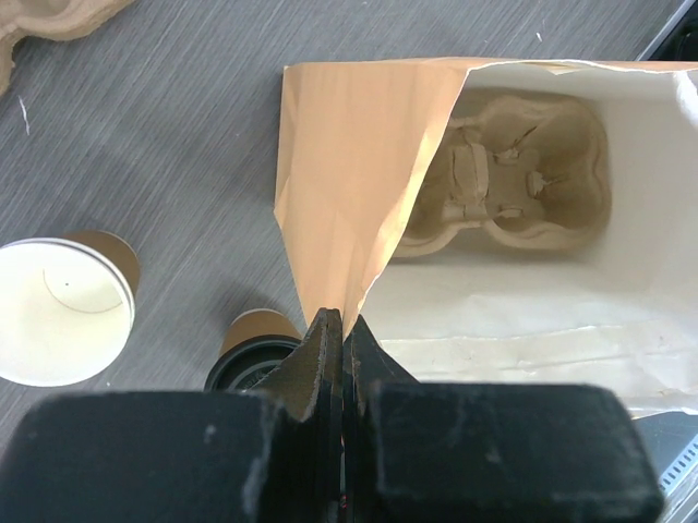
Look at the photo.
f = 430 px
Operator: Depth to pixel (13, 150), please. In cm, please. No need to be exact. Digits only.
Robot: 30
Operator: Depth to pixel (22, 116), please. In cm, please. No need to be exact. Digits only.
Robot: 30
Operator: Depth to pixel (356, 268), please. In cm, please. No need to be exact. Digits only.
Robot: 14
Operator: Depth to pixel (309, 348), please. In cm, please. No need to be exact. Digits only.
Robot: 10
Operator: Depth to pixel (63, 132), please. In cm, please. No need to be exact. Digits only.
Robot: 31
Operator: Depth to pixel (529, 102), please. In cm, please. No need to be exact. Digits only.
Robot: 28
